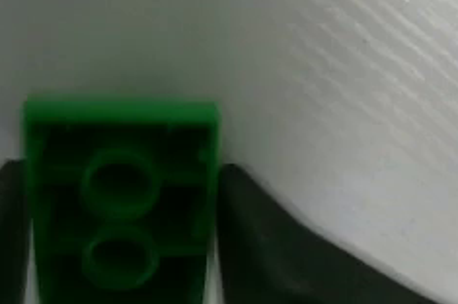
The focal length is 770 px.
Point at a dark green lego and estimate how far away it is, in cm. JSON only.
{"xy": [117, 170], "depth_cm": 13.5}
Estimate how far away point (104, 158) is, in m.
0.13
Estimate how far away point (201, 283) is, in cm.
14.1
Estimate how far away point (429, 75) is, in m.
0.14
